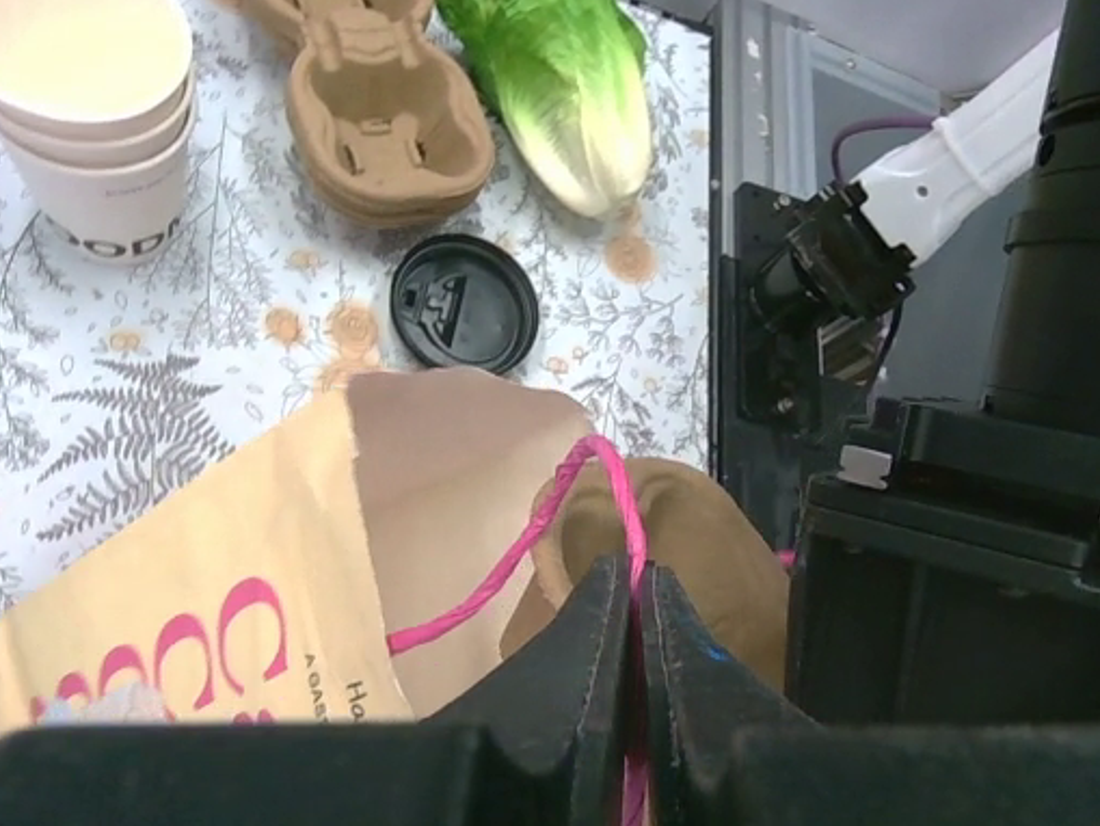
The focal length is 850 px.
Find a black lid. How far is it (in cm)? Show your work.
Pixel: (465, 303)
Edge pixels: (392, 295), (539, 310)
Apparent size = sqrt((539 - 392)**2 + (310 - 295)**2) = 148 px
Real size ~ 9.0 cm
Depth = focal length * real size / apparent size = 850 * 9.0 / 148 = 51.7 cm
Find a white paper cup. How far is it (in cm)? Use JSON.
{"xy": [119, 212], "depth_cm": 40.2}
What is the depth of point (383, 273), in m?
0.53
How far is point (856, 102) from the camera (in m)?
0.76
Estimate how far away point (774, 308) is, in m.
0.62
